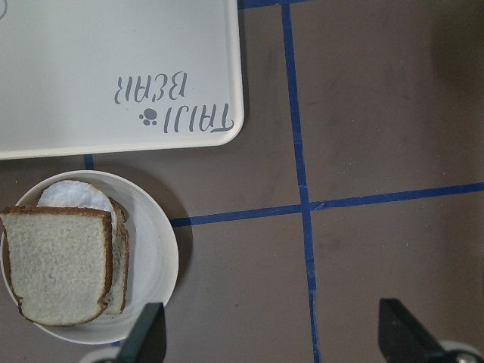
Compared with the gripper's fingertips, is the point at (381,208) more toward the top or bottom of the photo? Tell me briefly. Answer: The point at (381,208) is nearer the top of the photo than the gripper's fingertips.
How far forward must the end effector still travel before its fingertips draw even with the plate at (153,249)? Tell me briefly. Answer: About 249 millimeters along the axis.
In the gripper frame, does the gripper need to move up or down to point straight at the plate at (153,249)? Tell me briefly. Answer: It's down.
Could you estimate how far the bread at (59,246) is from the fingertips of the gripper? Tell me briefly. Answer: 299 millimeters in a straight line.
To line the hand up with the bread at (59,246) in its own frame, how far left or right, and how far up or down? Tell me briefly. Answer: Shift 209 millimeters to the left and 35 millimeters down.
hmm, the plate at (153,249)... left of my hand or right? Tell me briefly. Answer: Should be left.
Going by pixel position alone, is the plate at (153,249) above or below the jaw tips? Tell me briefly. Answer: The plate at (153,249) appears above the jaw tips in the shot.
